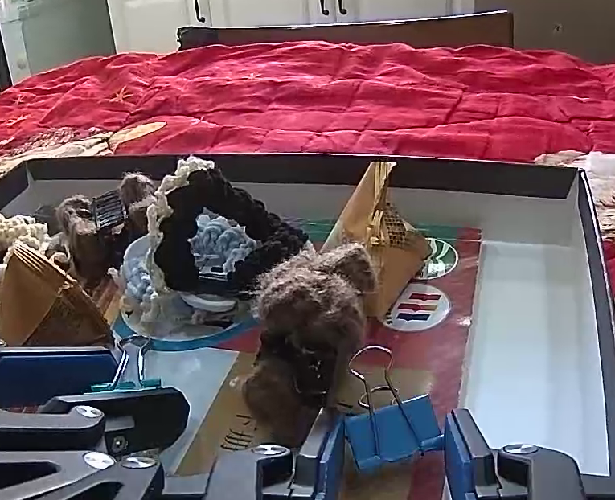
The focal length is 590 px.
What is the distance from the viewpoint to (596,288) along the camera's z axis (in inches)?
7.51

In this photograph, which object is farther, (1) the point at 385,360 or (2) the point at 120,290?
(2) the point at 120,290

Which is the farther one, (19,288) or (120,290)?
(120,290)

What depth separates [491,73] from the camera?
48.5 centimetres

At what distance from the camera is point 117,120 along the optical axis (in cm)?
50.8

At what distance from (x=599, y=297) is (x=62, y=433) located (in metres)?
0.167

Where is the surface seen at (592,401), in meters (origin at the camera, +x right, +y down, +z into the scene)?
(0.086, 0.046, 0.164)

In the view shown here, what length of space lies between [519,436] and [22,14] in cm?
222.2

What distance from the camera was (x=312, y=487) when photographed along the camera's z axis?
9.3 cm

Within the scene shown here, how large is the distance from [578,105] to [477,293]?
25.8 cm

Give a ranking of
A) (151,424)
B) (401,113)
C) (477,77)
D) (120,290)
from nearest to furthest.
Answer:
1. (151,424)
2. (120,290)
3. (401,113)
4. (477,77)

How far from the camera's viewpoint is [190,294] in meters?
0.227

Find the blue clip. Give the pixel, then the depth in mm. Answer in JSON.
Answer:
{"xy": [391, 430], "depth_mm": 130}

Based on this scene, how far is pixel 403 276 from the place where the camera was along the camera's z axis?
23.3 centimetres

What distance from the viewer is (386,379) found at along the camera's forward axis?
0.204 metres

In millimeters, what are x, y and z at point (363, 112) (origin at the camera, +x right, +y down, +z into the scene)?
(40, -102, 436)

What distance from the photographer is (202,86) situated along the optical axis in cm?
53.6

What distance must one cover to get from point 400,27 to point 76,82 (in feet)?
1.330
